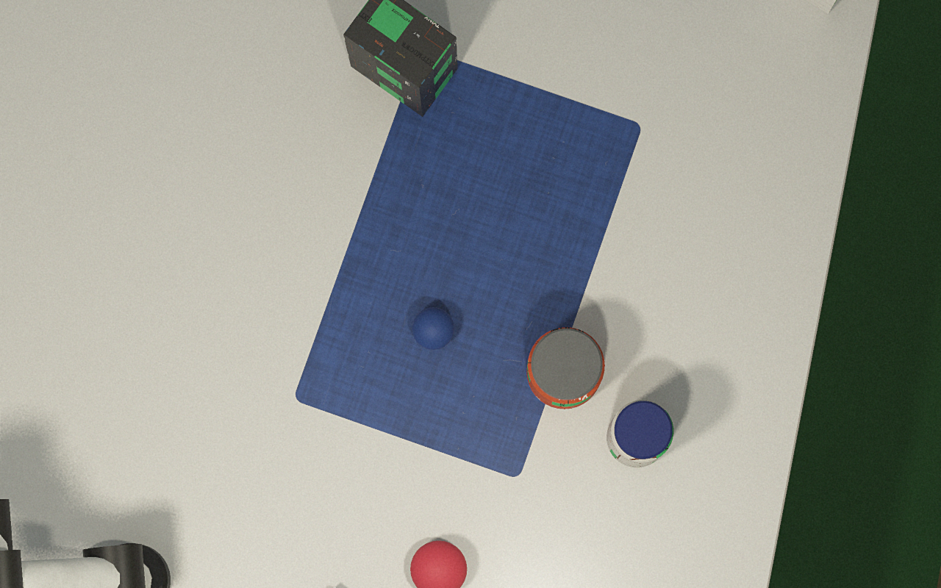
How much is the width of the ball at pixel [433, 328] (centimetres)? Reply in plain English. Roughly 4 cm.
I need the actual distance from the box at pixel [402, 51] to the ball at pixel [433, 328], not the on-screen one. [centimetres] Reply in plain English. Close to 28 cm.
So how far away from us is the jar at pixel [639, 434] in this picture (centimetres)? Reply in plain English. 266 cm.
